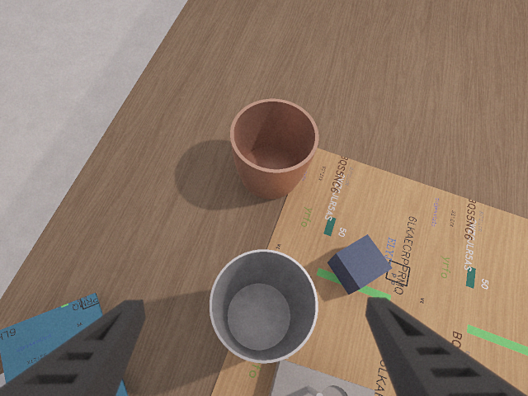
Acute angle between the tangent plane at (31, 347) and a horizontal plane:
15°
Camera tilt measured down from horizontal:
66°
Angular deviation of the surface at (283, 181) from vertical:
3°
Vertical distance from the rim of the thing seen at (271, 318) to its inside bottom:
114 mm
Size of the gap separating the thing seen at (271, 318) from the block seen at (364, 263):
58 mm
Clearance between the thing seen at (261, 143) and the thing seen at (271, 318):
87 mm
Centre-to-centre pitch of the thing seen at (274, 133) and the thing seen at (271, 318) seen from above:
170 mm
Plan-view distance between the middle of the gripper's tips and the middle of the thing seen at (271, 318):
19 mm
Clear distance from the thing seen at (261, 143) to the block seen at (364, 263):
86 mm
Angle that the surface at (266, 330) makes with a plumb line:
90°
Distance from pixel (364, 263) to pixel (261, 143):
189 mm
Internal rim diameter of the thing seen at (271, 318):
73 mm
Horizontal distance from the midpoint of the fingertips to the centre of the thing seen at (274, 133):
188 mm
